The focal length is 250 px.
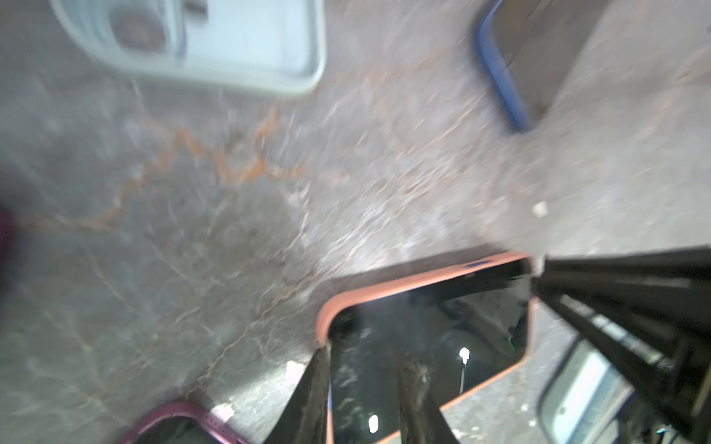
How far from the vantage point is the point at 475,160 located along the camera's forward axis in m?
0.151

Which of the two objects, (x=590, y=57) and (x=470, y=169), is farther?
(x=590, y=57)

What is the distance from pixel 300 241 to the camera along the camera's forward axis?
109 mm

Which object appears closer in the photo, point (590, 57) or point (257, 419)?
point (257, 419)

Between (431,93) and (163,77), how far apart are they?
0.117 metres

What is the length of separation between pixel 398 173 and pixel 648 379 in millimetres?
147

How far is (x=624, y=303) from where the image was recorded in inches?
4.44

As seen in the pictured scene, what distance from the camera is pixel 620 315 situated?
114 millimetres

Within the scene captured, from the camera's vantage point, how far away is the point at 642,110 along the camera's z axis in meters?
0.243

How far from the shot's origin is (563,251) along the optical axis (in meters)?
0.202

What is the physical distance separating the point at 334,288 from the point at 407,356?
0.167 ft

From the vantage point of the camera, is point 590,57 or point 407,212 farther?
point 590,57

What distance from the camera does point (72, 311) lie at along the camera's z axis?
79mm

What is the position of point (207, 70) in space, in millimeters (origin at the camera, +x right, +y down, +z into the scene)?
(-56, -49, 88)

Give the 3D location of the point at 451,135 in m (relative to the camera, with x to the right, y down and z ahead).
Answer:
(0.050, -0.044, 0.141)

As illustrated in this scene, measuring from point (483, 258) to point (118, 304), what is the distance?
0.177 m

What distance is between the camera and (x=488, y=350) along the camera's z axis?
156mm

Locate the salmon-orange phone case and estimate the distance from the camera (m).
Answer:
(384,286), 0.123 m
